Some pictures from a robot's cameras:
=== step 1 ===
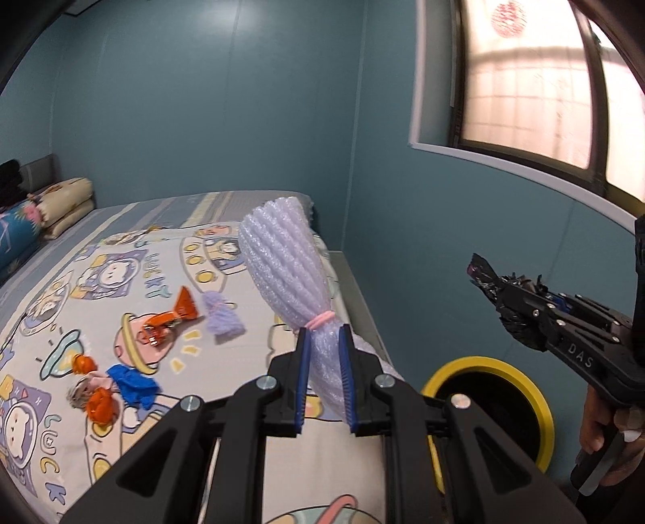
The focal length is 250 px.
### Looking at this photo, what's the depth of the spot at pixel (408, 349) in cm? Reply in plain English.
Somewhere near 86.6 cm.

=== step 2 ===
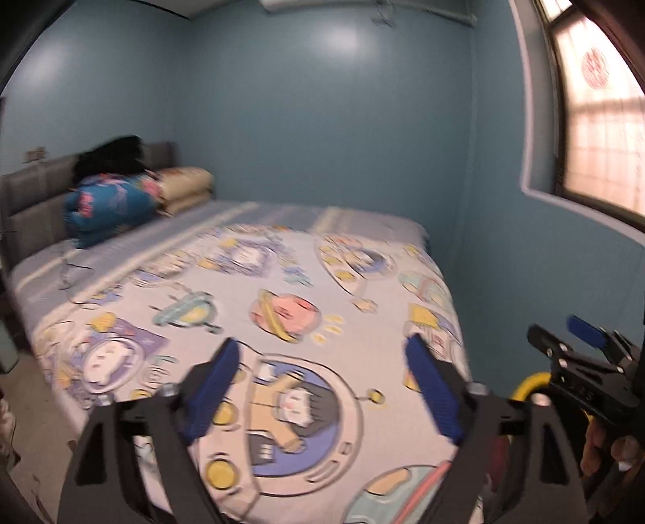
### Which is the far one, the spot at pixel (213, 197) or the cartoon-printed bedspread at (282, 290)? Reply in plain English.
the spot at pixel (213, 197)

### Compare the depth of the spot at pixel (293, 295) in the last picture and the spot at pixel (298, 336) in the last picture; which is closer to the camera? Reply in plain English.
I'd say the spot at pixel (298, 336) in the last picture.

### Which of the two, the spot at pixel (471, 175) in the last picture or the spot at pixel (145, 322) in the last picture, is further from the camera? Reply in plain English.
Probably the spot at pixel (471, 175) in the last picture.

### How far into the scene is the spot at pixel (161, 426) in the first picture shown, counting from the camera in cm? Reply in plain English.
Depth: 4.9 cm.

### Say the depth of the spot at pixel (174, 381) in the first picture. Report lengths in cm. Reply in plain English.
Close to 32.3 cm.

